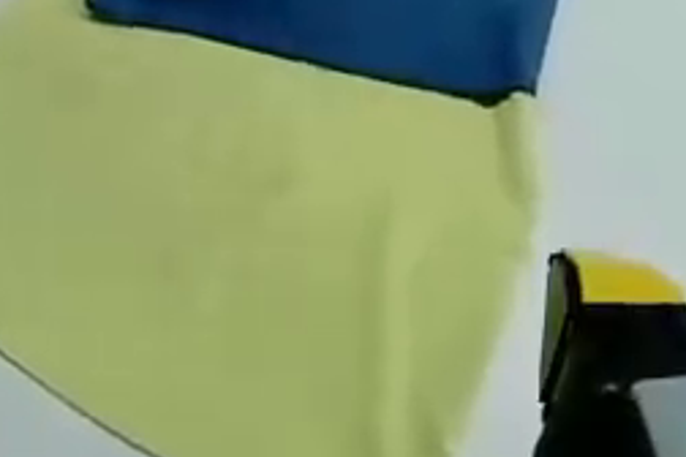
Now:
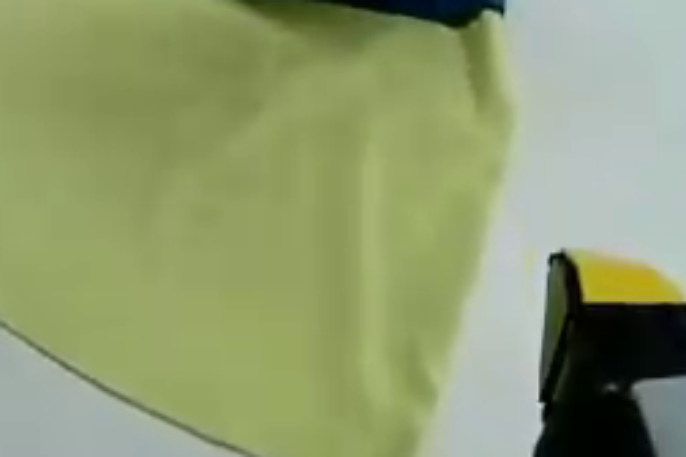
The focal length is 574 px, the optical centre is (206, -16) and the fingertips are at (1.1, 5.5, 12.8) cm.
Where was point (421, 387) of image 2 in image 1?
[435, 449]
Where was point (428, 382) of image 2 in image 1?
[442, 444]
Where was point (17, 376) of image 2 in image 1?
[42, 424]
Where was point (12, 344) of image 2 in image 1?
[34, 390]
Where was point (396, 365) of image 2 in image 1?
[411, 428]
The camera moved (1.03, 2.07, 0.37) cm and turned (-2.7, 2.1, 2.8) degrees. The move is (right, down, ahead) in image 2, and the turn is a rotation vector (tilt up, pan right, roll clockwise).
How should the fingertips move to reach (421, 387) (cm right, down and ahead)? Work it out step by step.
Same point in image 1: (435, 449)
Lens distortion: too large to triangulate
Depth ≈ 16.4 cm
Right of the camera ≈ 8.0 cm
Down from the camera ≈ 15.0 cm
Offset = (right, down, depth) − fingertips = (8.0, 15.0, 16.4) − (1.1, 5.5, 12.8) = (6.9, 9.5, 3.6) cm
Would the fingertips close on that exact spot? no
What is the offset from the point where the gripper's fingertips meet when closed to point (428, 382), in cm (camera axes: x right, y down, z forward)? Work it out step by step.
Same point in image 1: (442, 444)
Lens distortion: too large to triangulate
Depth ≈ 16.5 cm
Right of the camera ≈ 8.3 cm
Down from the camera ≈ 14.9 cm
Offset = (right, down, depth) − fingertips = (8.3, 14.9, 16.5) − (1.1, 5.5, 12.8) = (7.2, 9.4, 3.7) cm
Would the fingertips close on that exact spot? no
